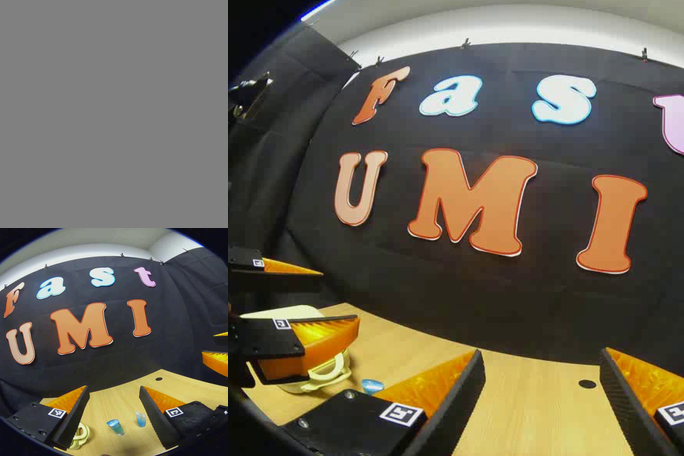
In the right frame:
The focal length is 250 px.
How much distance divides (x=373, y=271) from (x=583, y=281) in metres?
0.69

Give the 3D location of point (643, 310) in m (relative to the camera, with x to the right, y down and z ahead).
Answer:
(0.506, 0.266, 0.506)

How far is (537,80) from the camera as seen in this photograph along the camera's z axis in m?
0.64

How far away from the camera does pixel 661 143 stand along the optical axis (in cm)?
47.6

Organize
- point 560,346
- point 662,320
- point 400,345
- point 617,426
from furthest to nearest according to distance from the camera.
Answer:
point 400,345 → point 560,346 → point 662,320 → point 617,426

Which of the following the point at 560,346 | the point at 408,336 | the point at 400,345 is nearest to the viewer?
the point at 560,346

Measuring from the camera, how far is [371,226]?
82.9 centimetres

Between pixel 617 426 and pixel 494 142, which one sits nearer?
pixel 617 426

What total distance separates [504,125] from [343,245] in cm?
72.6

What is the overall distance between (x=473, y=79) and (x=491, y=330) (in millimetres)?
951

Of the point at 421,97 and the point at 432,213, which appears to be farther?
the point at 421,97

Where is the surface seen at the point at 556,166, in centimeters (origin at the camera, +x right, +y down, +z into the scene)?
(25.6, -18.9, 60.1)

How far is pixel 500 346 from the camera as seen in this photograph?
27.30 inches

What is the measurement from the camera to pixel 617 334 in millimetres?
543

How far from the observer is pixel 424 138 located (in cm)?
77.3

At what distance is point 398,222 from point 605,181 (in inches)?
24.58

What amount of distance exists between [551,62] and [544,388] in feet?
3.73

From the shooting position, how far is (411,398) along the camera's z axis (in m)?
0.09

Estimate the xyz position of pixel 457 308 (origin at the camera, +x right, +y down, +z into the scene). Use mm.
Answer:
(-6, 273, 730)

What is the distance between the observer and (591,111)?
56.5cm

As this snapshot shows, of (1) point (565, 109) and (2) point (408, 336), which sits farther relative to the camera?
(2) point (408, 336)

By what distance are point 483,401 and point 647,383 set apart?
0.54m

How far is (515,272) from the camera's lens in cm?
65.0
